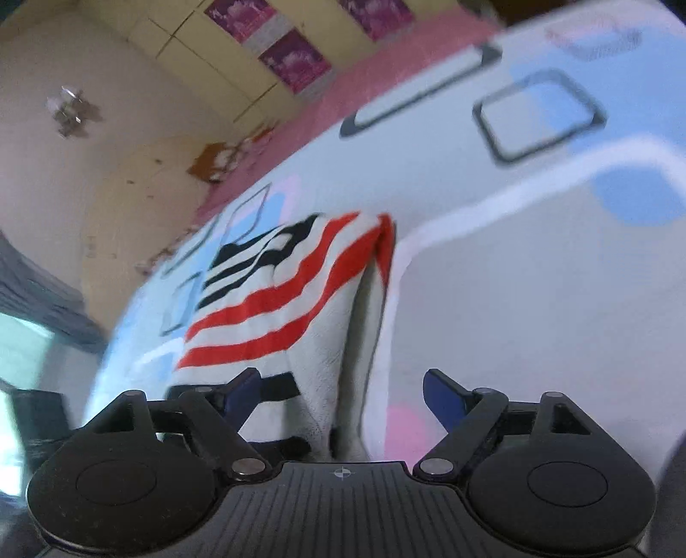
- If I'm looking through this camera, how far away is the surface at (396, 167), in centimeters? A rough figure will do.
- In camera coordinates, the surface at (396, 167) has a depth of 27 cm.
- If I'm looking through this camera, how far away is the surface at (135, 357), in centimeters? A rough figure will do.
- In camera coordinates, the surface at (135, 357) has a depth of 53 cm.
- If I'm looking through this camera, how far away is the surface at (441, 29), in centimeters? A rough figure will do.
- In camera coordinates, the surface at (441, 29) has a depth of 108 cm.
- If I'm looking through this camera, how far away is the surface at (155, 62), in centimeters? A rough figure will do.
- In camera coordinates, the surface at (155, 62) has a depth of 164 cm.
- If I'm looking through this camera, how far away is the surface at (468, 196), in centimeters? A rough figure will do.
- In camera coordinates, the surface at (468, 196) has a depth of 20 cm.
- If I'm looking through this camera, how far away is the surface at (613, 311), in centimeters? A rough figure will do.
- In camera coordinates, the surface at (613, 311) has a depth of 11 cm.
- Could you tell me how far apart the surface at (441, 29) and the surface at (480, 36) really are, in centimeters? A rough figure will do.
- The surface at (441, 29) and the surface at (480, 36) sit about 38 cm from each other.
